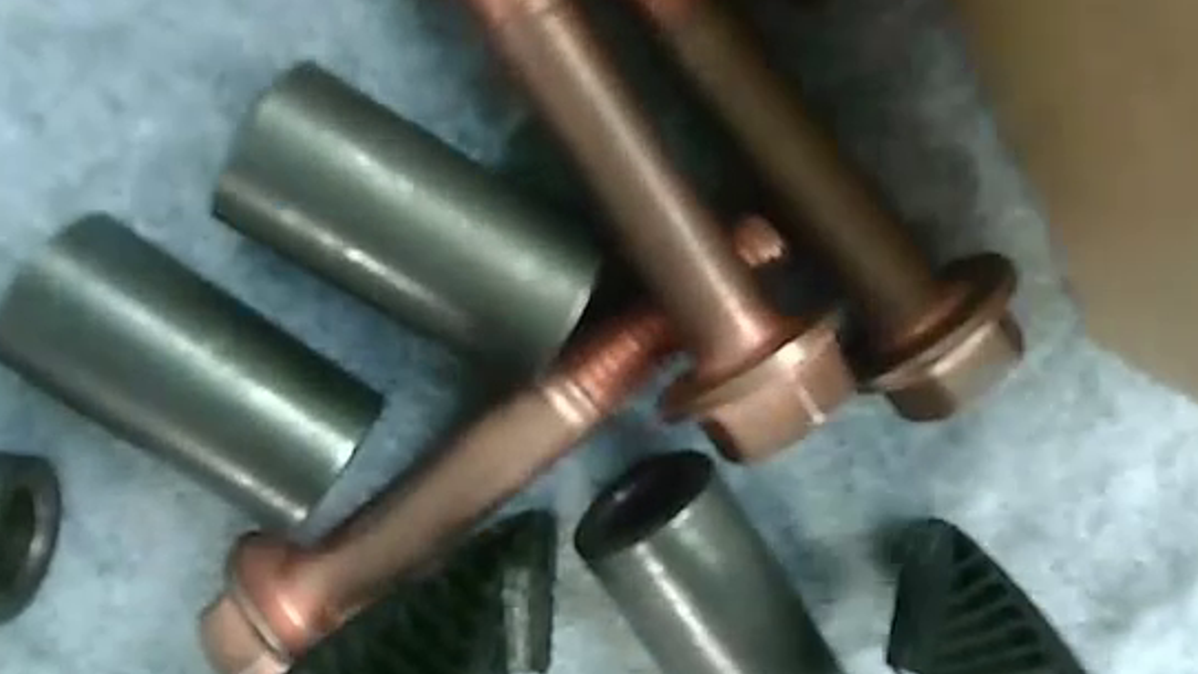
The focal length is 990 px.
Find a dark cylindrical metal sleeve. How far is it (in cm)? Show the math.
Position in the image: (107, 319)
Endpoints: (24, 270), (340, 470)
Apparent size = √((340 − 24)² + (470 − 270)²) = 374 px
Real size ≈ 3.3 cm
Distance from the camera = focal length × real size ÷ apparent size = 990 × 3.3 ÷ 374 = 8.7 cm
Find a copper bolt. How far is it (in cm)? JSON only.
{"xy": [763, 383], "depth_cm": 8.9}
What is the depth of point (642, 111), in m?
0.092
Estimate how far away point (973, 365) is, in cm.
9.6
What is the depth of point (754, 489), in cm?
11.6
